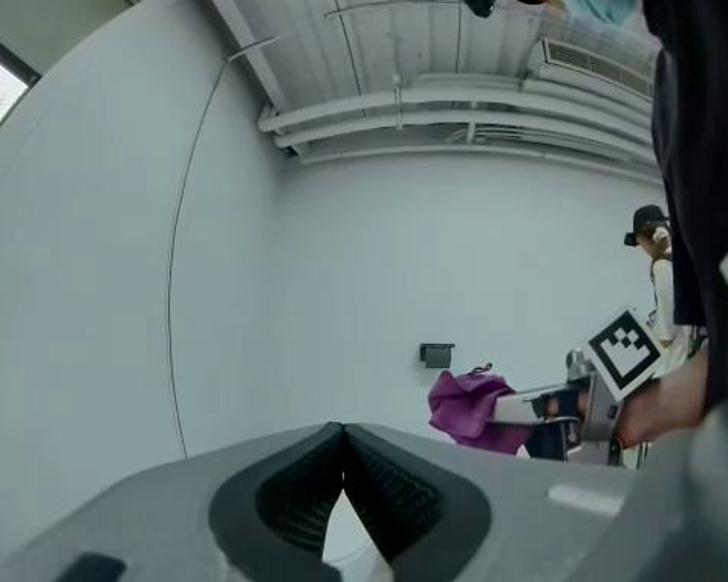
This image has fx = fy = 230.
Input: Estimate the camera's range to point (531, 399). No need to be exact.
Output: 0.2 metres
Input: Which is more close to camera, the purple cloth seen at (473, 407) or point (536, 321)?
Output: The purple cloth seen at (473, 407)
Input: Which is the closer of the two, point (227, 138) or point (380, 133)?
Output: Point (227, 138)
